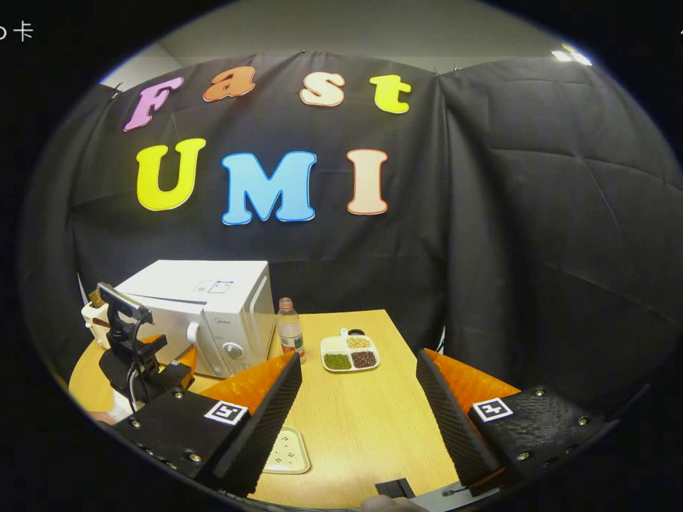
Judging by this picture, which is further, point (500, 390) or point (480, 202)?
point (480, 202)

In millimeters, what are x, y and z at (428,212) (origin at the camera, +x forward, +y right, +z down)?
(900, 366, -212)

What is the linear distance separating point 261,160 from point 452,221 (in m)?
0.771

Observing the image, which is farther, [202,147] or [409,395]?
[202,147]

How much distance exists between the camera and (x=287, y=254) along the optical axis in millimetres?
853

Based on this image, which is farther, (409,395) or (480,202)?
(480,202)

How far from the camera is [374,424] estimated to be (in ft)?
1.122

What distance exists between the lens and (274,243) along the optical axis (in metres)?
0.832

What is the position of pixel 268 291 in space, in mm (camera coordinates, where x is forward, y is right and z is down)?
(675, -227, 122)

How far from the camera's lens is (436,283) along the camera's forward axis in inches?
39.04

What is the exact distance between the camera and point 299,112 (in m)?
0.710

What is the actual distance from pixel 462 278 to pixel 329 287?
533 millimetres

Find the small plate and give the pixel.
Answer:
(290, 455)

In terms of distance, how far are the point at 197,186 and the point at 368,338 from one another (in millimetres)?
849

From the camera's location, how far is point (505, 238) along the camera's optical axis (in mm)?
610

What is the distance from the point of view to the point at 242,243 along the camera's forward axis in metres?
0.802

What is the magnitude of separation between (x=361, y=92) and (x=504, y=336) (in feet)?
4.060

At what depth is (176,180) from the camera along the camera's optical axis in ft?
2.144
